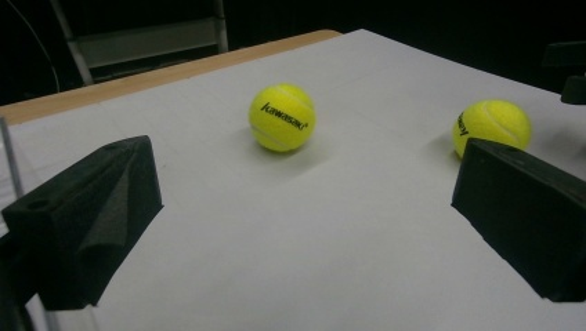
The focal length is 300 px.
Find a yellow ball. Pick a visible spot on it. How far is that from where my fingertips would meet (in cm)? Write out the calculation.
Where the fingertips would meet: at (306, 152), depth ≈ 10.8 cm
Yellow ball: at (281, 113), depth ≈ 27.3 cm
Forward = object depth - fingertip depth = 27.3 - 10.8 = 16.5 cm
Right of the fingertips ≈ -1.6 cm
Down from the fingertips ≈ -4.3 cm
Total distance = √(forward² + right² + down²) = √(16.5² + (-1.6)² + (-4.3)²) = 17.1 cm
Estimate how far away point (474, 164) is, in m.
0.08
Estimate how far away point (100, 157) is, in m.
0.07
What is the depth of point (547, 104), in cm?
42.8
